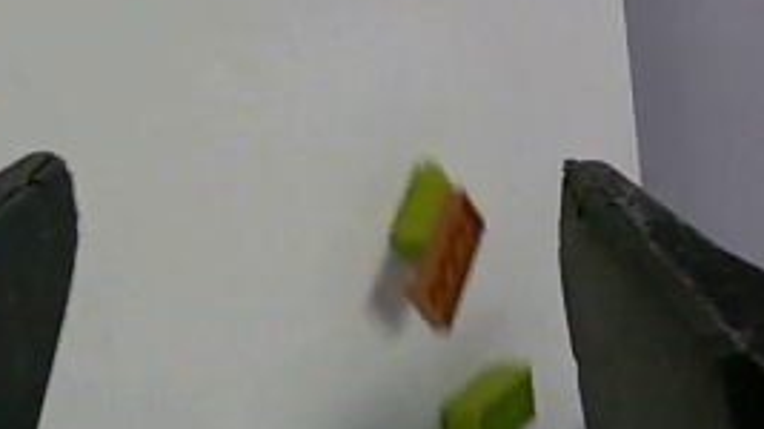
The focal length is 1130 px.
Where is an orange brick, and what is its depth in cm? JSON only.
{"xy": [436, 290], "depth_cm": 53.5}
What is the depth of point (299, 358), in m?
0.495
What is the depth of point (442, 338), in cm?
59.5
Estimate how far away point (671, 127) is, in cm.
87.7
